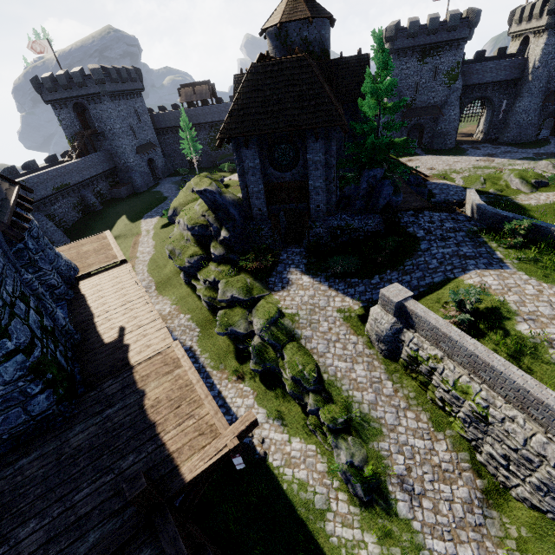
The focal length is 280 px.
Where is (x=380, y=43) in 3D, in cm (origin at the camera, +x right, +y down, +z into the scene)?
(568, -1293, 1535)

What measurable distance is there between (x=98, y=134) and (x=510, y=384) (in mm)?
55721

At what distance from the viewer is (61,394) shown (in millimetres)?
7336

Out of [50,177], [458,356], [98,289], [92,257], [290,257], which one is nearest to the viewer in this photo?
[458,356]

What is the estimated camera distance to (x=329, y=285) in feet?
53.0

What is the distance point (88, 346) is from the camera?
965 cm

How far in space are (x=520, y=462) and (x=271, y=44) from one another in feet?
101

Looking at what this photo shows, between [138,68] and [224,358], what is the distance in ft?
176

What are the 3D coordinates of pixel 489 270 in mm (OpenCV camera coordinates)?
(9605, -295, 12570)

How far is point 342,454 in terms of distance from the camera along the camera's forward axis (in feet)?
34.4

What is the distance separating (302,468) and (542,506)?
7.44 m

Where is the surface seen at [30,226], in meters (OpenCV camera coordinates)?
(-10.52, -2.16, 11.83)

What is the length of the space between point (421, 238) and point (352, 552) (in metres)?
14.4

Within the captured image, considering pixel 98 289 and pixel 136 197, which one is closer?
pixel 98 289

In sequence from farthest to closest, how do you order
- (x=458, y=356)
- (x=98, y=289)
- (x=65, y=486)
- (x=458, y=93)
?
1. (x=458, y=93)
2. (x=98, y=289)
3. (x=458, y=356)
4. (x=65, y=486)

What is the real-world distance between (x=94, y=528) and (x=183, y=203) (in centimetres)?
2263

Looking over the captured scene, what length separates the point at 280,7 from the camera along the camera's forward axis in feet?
74.2

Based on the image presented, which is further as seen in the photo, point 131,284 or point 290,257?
point 290,257

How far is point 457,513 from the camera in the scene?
9.18 m

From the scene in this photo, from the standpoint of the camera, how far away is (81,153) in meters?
44.5

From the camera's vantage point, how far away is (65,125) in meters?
43.7

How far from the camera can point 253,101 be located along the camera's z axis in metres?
15.3

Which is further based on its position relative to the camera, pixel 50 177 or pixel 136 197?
pixel 136 197
